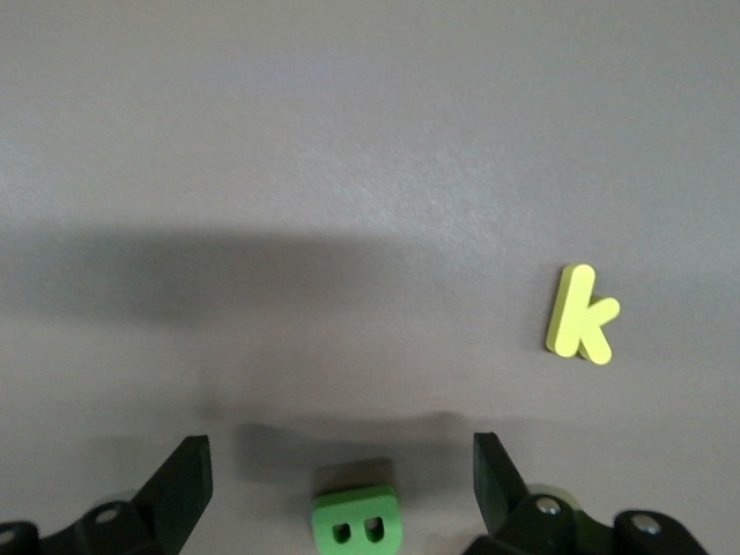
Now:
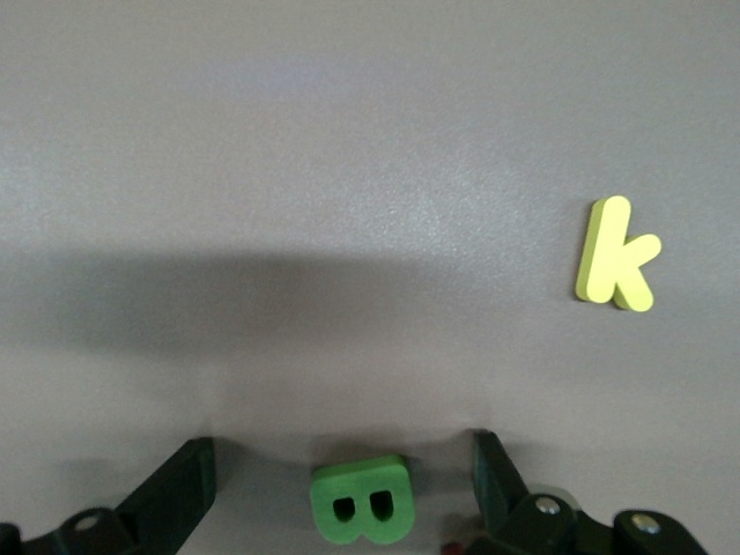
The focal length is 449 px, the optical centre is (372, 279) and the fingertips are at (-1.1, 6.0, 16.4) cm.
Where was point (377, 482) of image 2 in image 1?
[370, 510]
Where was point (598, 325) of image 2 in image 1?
[565, 373]
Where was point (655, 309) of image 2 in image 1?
[612, 362]
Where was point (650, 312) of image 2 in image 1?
[608, 364]
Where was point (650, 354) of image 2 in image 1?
[608, 398]
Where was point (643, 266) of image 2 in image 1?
[604, 325]
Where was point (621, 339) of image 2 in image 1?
[584, 385]
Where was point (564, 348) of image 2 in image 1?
[536, 391]
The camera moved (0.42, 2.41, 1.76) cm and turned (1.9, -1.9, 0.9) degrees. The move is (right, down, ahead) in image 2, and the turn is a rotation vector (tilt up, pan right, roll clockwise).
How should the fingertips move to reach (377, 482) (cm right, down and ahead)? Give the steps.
Same point in image 1: (370, 510)
Lens distortion: small
With the camera's turn undone = (370, 510) rotated by (-1.9, 1.9, -0.9) degrees = (389, 529)
Shift in y = 529 − 482 = 47 px
Pixels from centre = 529 − 279 = 250 px
Depth = (focal length × move down − pixels from centre × move ahead) / shift = (449 × 2.41 − 250 × 1.76) / 47 = (1082.09 − 440) / 47 = 642.09 / 47 = 13.7 cm
Right of the camera = (x − centre x) × depth / focal length = (377 − 372) × 13.7 / 449 = 0.2 cm
Down from the camera = (y − centre y) × depth / focal length = (482 − 279) × 13.7 / 449 = 6.2 cm
From the fingertips = (right, down, depth) − fingertips = (0.2, 6.2, 13.7) − (-1.1, 6.0, 16.4) = (1.3, 0.2, -2.7) cm
Would closing now pinch that exact spot? maybe
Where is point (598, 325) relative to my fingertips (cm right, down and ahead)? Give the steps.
Same point in image 1: (565, 373)
Lens distortion: small
With the camera's turn undone = (565, 373) rotated by (-1.9, 1.9, -0.9) degrees = (586, 387)
Shift in y = 387 − 325 = 62 px
Pixels from centre = 387 − 279 = 108 px
Depth = (focal length × move down − pixels from centre × move ahead) / shift = (449 × 2.41 − 108 × 1.76) / 62 = (1082.09 − 190.08) / 62 = 892.01 / 62 = 14.4 cm
Right of the camera = (x − centre x) × depth / focal length = (598 − 372) × 14.4 / 449 = 7.2 cm
Down from the camera = (y − centre y) × depth / focal length = (325 − 279) × 14.4 / 449 = 1.5 cm
From the fingertips = (right, down, depth) − fingertips = (7.2, 1.5, 14.4) − (-1.1, 6.0, 16.4) = (8.3, -4.5, -2.0) cm
Would closing now pinch that exact spot? no
